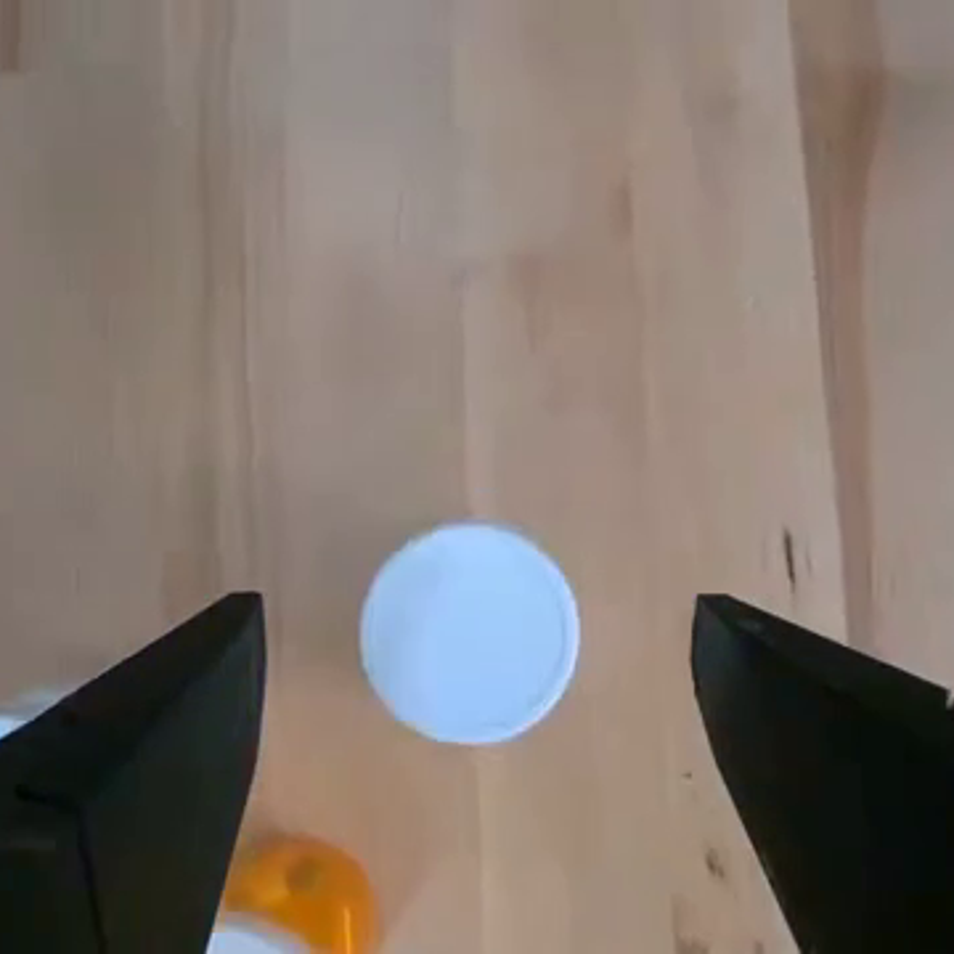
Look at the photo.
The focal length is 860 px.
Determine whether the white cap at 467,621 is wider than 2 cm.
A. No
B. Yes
B
